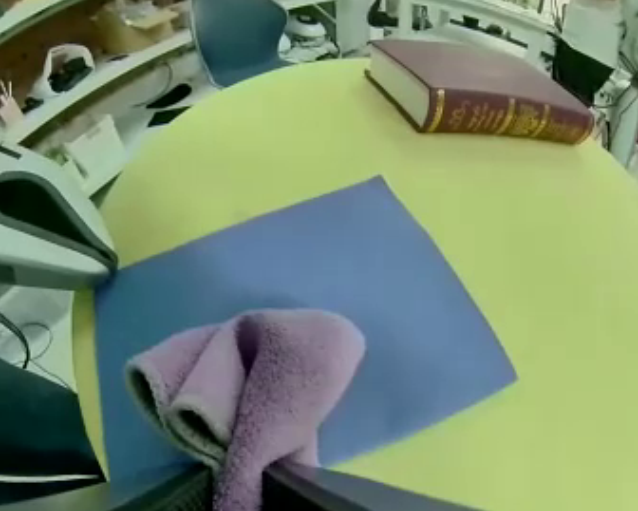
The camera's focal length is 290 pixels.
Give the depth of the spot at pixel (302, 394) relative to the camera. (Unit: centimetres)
It's about 10.0 centimetres away.
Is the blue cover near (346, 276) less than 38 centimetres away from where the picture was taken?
yes
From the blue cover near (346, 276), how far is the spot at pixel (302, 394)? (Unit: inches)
Just about 3.2 inches.
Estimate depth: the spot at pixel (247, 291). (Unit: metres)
About 0.158 metres from the camera.
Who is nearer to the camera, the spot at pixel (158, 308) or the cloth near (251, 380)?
The closer one is the cloth near (251, 380).
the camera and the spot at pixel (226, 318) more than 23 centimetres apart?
no
